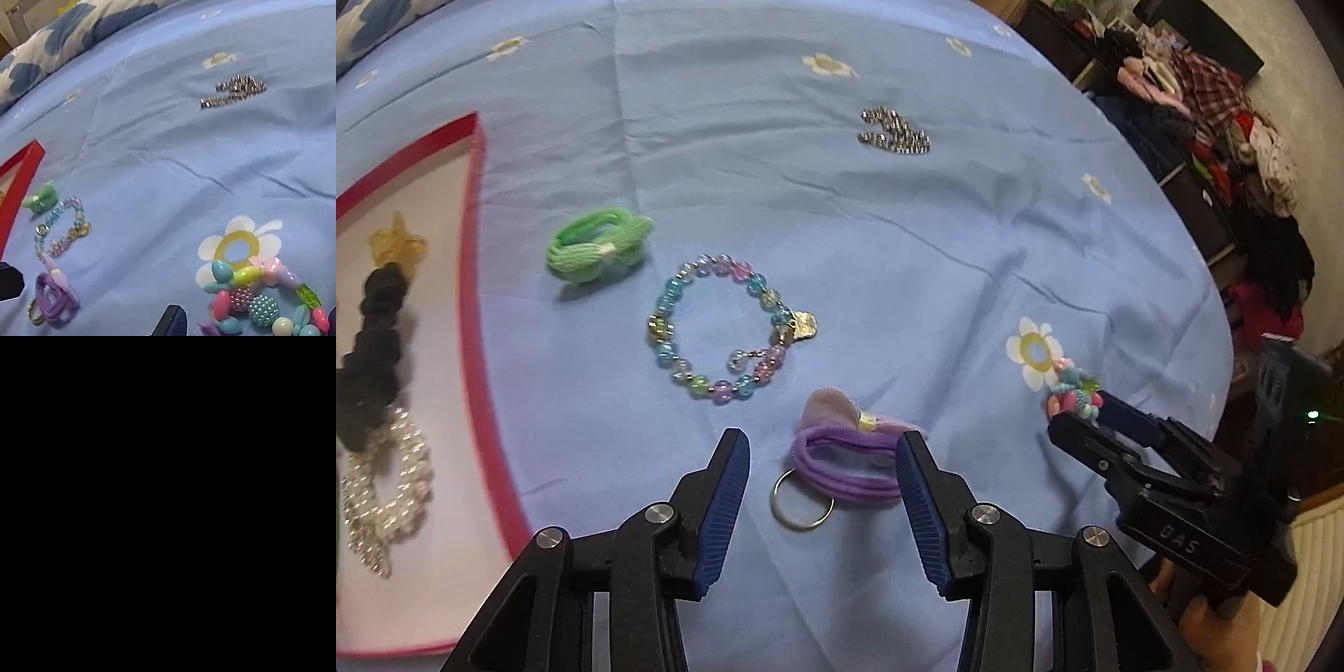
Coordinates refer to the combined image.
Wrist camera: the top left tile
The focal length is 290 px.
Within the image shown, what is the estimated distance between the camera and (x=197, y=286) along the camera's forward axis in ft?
0.45

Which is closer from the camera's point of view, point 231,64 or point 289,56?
point 289,56

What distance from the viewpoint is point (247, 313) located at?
112 mm

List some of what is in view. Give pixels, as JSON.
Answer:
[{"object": "chunky bead bracelet", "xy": [263, 304]}]

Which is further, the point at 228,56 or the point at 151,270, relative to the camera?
the point at 228,56

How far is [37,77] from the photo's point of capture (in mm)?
960

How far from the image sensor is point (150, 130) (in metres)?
0.30

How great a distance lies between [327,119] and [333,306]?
14.2 centimetres

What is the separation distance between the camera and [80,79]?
647mm

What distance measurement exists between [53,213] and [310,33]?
37.9cm

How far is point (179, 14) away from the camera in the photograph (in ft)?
2.36

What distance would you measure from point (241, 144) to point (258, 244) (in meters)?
0.09

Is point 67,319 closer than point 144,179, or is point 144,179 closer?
point 67,319

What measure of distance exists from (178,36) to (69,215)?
42.6 centimetres

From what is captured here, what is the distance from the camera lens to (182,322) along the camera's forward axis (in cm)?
10.8

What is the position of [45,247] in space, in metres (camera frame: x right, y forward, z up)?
(-0.117, 0.244, -0.063)

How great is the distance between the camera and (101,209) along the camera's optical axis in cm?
23.8

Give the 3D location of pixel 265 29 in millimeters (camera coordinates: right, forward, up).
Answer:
(130, 397, 221)
